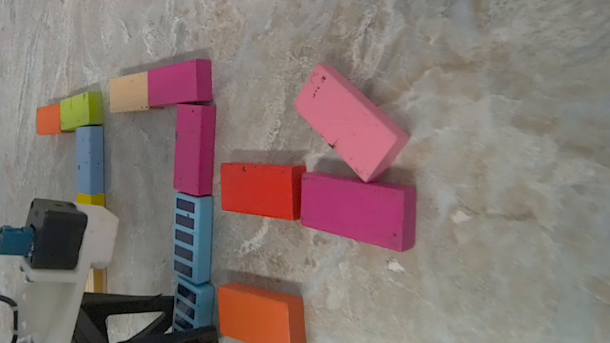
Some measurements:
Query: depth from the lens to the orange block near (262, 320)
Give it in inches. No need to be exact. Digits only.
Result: 11
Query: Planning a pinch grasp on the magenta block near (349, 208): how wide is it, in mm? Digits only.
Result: 29
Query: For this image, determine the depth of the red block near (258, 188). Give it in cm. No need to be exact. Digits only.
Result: 29
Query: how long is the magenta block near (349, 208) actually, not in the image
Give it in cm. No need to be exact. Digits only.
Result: 6
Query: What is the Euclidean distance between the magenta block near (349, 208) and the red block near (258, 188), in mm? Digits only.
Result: 65
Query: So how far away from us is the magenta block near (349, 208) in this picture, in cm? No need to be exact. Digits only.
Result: 25
